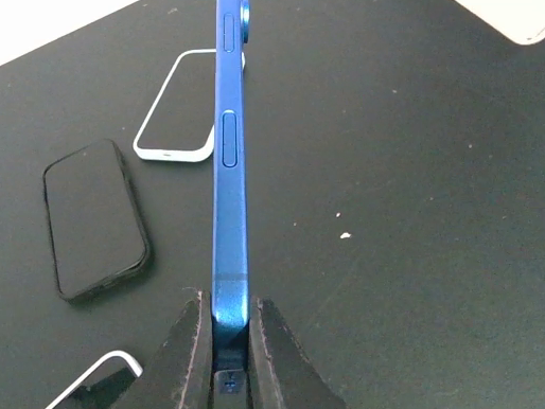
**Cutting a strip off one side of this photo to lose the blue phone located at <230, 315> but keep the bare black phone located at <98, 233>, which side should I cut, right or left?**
Right

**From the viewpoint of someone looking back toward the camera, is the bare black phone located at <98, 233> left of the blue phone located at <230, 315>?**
No

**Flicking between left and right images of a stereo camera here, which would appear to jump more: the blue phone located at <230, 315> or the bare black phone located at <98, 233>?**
The blue phone

